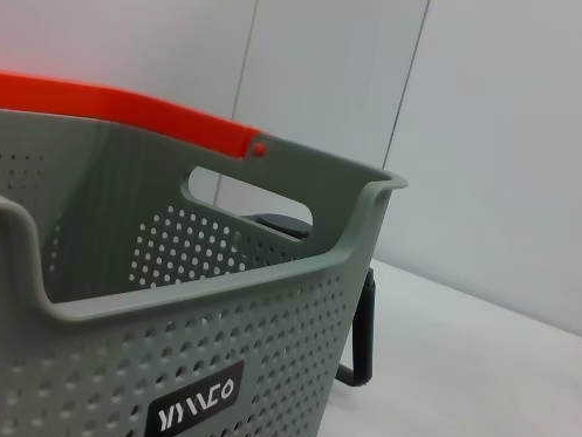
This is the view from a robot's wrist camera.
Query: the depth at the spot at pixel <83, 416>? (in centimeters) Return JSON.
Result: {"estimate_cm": 24.0}
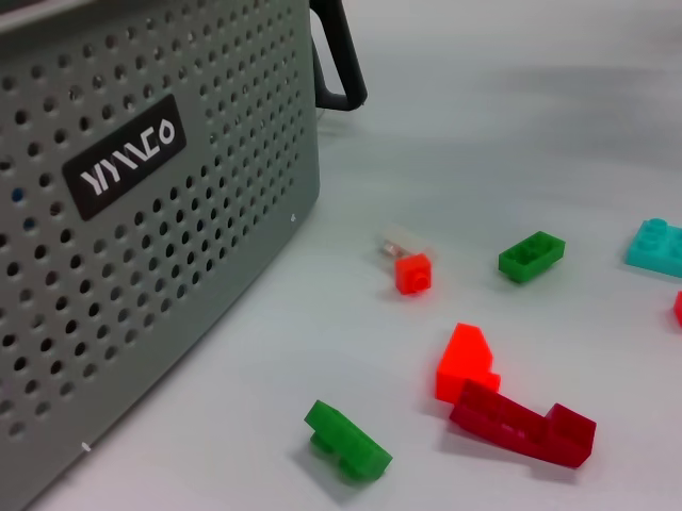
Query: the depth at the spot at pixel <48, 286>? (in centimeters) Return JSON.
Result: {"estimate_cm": 21.0}
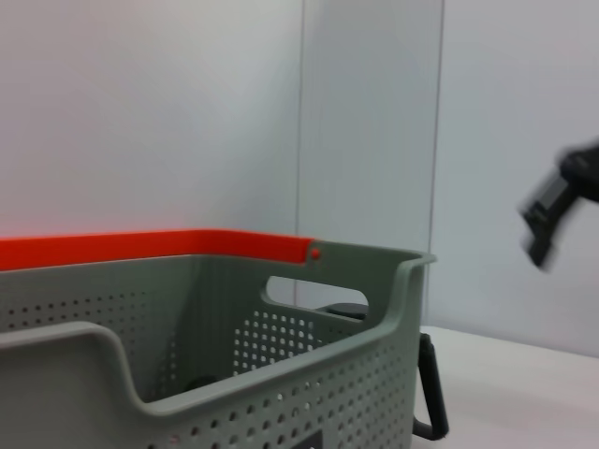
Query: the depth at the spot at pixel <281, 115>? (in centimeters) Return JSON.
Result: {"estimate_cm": 65.7}
